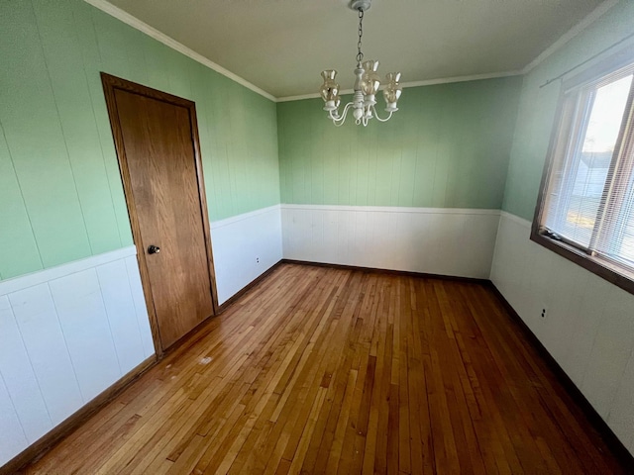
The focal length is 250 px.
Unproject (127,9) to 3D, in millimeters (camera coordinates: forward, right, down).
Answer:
(1618, -1241, -1494)

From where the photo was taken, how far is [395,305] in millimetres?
2889

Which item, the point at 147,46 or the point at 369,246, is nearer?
the point at 147,46

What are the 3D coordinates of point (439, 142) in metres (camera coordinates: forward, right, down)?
(3.16, 1.56, -1.21)

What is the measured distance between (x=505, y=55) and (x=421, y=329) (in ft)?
9.07

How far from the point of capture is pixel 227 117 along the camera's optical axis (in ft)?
8.92

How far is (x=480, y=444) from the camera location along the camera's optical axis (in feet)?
4.58

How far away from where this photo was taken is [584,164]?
1803 millimetres

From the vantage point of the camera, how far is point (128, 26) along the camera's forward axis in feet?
5.58

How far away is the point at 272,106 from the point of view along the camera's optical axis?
3.64 meters

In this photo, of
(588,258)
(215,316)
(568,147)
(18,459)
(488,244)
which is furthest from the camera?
(488,244)

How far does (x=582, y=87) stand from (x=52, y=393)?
4.07 metres

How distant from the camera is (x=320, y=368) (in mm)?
1960

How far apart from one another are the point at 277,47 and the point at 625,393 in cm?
330

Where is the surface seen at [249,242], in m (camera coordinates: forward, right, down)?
(3.29, -0.90, 0.07)

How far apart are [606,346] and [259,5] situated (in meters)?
2.98

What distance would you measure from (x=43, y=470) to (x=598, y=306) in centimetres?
329

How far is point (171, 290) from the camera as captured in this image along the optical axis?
7.20ft

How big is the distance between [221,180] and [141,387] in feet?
6.40

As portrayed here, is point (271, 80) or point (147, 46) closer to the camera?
point (147, 46)

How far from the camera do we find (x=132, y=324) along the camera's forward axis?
188cm

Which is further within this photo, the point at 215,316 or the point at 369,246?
the point at 369,246

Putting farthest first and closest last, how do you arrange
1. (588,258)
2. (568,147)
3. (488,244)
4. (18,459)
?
(488,244) > (568,147) > (588,258) > (18,459)
